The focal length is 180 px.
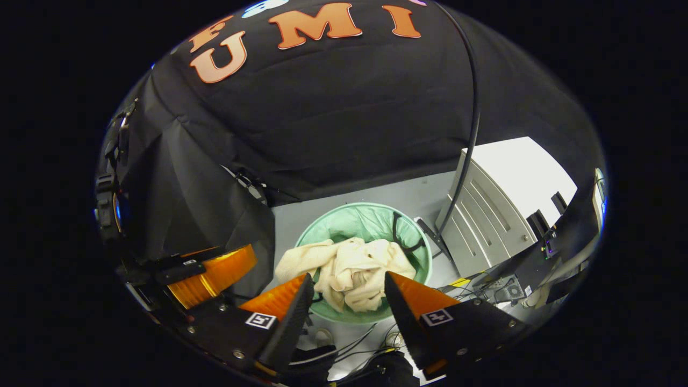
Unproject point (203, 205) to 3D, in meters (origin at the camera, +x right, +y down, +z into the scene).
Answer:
(-0.738, 0.048, 0.669)

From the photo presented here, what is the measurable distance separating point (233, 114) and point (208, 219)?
2.034ft

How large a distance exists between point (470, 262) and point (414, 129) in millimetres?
814

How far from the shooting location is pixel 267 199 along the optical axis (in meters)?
1.101

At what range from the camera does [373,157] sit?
93.8 centimetres

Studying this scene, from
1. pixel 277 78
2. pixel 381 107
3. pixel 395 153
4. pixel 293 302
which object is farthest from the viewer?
pixel 395 153

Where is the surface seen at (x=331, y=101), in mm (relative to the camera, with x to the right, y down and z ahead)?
(-61, -497, 666)

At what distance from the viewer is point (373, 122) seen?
76.6cm

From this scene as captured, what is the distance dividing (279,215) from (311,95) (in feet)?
3.009

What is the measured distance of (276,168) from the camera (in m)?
0.909

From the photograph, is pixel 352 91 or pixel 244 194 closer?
pixel 352 91

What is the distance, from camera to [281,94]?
0.603m

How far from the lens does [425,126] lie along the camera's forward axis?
2.585 ft

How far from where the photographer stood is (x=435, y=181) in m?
1.012

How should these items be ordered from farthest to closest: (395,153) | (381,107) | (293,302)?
(395,153)
(381,107)
(293,302)

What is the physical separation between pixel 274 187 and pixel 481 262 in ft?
3.921

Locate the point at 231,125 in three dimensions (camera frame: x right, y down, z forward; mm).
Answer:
(-574, -412, 650)

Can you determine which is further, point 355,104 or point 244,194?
point 244,194

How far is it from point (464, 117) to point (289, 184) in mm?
1203

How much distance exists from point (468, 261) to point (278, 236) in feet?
3.730

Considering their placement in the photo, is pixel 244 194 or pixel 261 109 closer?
pixel 261 109

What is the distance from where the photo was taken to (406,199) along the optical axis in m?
1.002

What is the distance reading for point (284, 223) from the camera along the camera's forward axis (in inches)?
44.20
